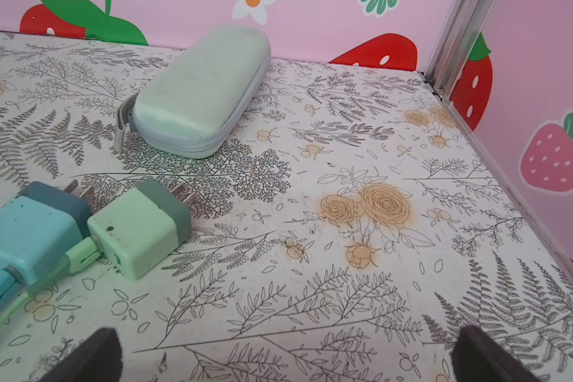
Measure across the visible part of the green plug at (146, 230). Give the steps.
Actual size ≈ 4.5 cm
Edges: (120, 195), (166, 257)
Size in pixels = √((166 − 120)² + (257 − 195)²) = 77 px
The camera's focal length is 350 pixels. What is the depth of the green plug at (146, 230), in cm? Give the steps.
Depth = focal length × actual size ÷ size in pixels = 350 × 4.5 ÷ 77 = 20.5 cm
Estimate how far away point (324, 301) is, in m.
0.208
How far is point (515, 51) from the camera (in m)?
0.388
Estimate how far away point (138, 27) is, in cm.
43.7
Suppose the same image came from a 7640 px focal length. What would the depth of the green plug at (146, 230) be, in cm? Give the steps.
Depth = focal length × actual size ÷ size in pixels = 7640 × 4.5 ÷ 77 = 446.5 cm
